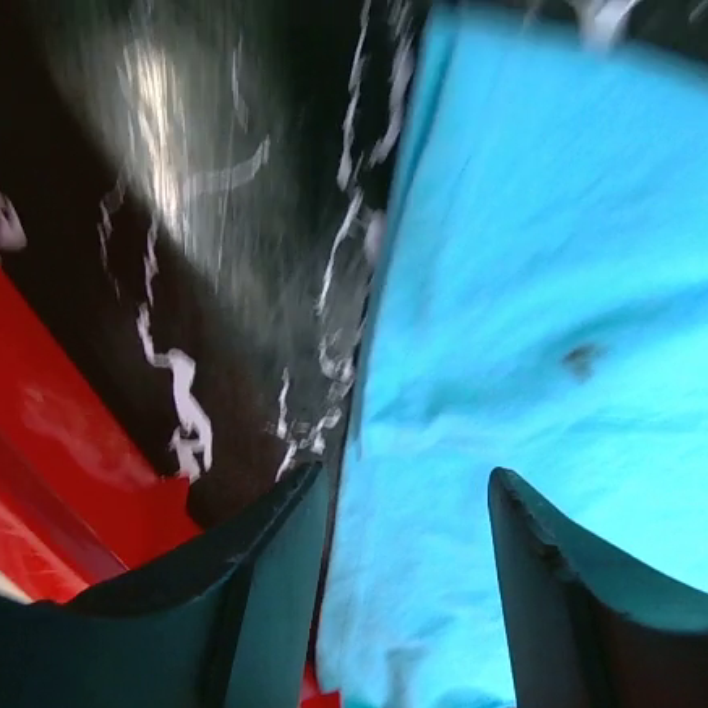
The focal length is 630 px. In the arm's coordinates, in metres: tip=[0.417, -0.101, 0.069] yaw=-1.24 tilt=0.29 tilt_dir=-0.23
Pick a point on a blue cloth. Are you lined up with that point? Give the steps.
Blue cloth: at (656, 290)
Where the gripper would land: (381, 352)
Error right in the image ≈ 0.085 m
Error up in the image ≈ 0.017 m
Image right, in the arm's axes = (cos(yaw), sin(yaw)) = (cos(-1.24), sin(-1.24)) = (0.325, -0.946)
Image up, in the arm's axes = (-sin(yaw), cos(yaw)) = (0.946, 0.325)
Move = error right * image right + error up * image up = 0.085 * (0.325, -0.946) + 0.017 * (0.946, 0.325) = (0.044, -0.075) m
Target = tip + move = (0.417, -0.101) + (0.044, -0.075) = (0.461, -0.176) m
Length of the move = sqrt(0.044^2 + (-0.075)^2) = 0.087 m
Lined up (within 0.02 m)? 0.087 >= 0.02, so no
